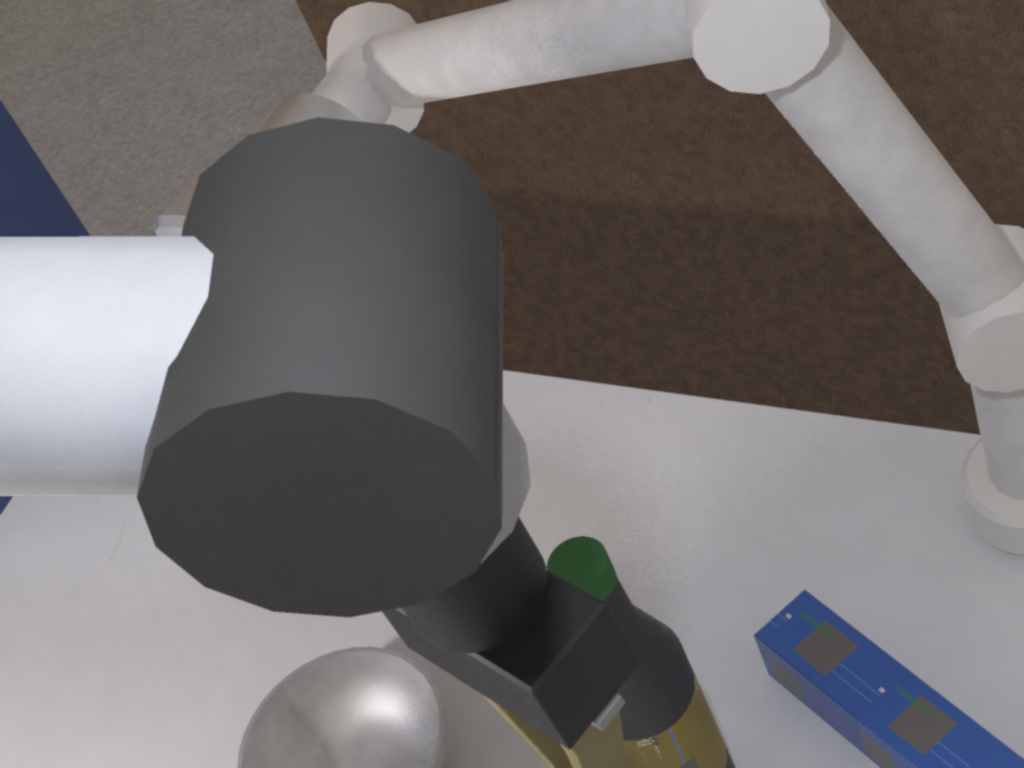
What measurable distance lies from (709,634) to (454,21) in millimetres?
390

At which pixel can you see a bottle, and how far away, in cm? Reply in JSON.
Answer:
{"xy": [661, 677], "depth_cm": 93.7}

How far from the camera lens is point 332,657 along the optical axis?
114.4 centimetres

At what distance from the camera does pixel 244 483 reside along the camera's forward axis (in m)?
0.534

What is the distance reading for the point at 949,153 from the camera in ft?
4.849

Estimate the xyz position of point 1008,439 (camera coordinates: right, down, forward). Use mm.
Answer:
(274, 31, 1038)

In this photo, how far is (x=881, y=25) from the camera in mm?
1403

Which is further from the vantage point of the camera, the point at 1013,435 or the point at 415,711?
the point at 415,711

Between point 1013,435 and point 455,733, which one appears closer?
point 1013,435

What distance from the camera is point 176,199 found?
1.076 meters

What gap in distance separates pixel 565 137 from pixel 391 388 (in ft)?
3.807

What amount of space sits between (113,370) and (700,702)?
1.677 feet

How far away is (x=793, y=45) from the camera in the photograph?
0.818 meters

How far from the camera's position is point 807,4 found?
80.3 cm

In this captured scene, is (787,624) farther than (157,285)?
Yes

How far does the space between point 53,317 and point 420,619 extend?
17.5 cm

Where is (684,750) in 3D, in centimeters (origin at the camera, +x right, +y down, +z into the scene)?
(8.9, 19.0, 97.4)

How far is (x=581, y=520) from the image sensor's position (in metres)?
1.212
